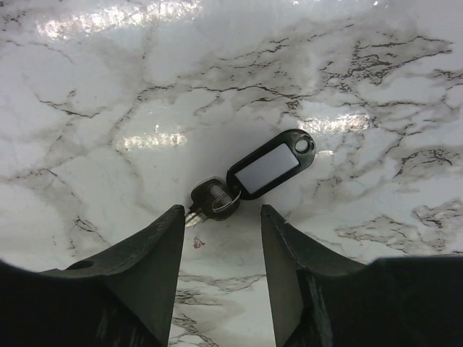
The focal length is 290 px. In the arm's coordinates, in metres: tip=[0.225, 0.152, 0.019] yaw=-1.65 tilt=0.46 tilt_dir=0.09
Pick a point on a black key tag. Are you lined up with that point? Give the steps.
Black key tag: pixel (288, 153)
Going straight down, the gripper lands at: (223, 205)
Gap right in the image: about 0.034 m
Gap up in the image: about 0.031 m
Image right, in the arm's axes = (cos(yaw), sin(yaw)) = (cos(-1.65), sin(-1.65)) = (-0.079, -0.997)
Image up, in the arm's axes = (-sin(yaw), cos(yaw)) = (0.997, -0.079)
Move = gap right * image right + gap up * image up = 0.034 * (-0.079, -0.997) + 0.031 * (0.997, -0.079) = (0.028, -0.036) m
Target = tip + move = (0.225, 0.152) + (0.028, -0.036) = (0.253, 0.116) m
Distance to move = sqrt(0.028^2 + (-0.036)^2) = 0.046 m
Lined up (within 0.02 m)? 0.046 >= 0.02, so no
